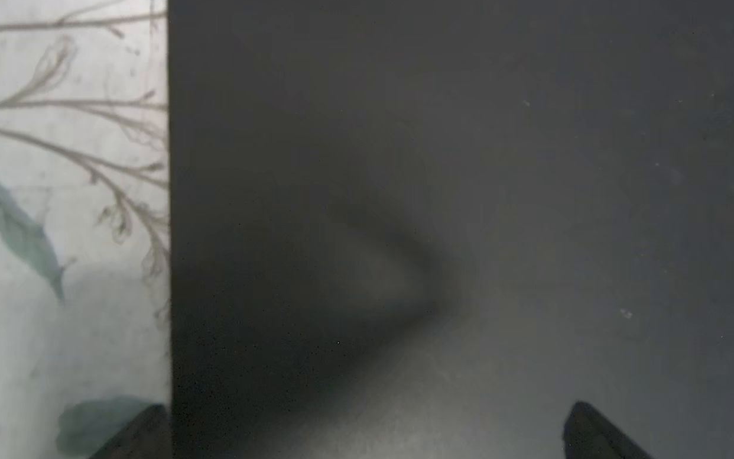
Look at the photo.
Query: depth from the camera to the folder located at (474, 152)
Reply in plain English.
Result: Its depth is about 11.9cm.
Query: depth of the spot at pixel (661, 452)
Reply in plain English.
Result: Its depth is about 16.1cm.
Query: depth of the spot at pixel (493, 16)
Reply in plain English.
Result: Its depth is about 11.8cm.
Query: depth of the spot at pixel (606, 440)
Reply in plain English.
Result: Its depth is about 8.3cm.
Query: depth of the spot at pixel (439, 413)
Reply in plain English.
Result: Its depth is about 12.2cm.
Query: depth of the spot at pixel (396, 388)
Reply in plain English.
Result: Its depth is about 11.6cm.
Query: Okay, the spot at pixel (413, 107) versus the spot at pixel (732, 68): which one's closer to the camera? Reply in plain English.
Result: The nearer one is the spot at pixel (413, 107).
